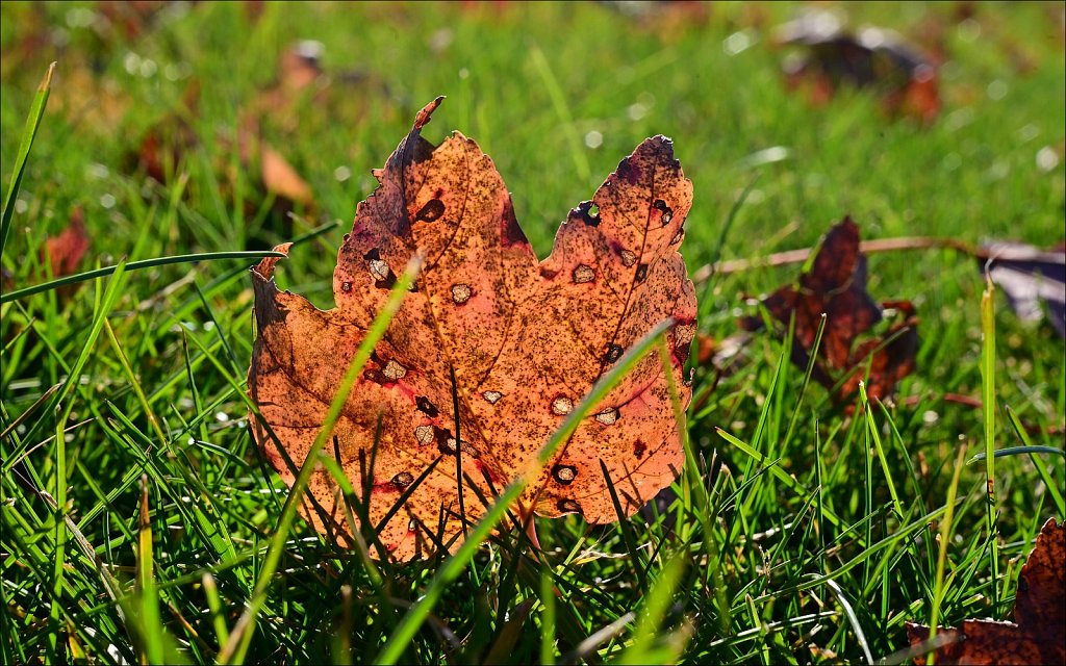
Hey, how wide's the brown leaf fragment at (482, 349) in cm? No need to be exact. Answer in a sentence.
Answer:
The physical width of the brown leaf fragment at (482, 349) comes out to 8 cm.
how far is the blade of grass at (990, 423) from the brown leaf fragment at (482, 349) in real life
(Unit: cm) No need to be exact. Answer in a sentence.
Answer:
Going straight from the brown leaf fragment at (482, 349) to the blade of grass at (990, 423) covers 9 cm.
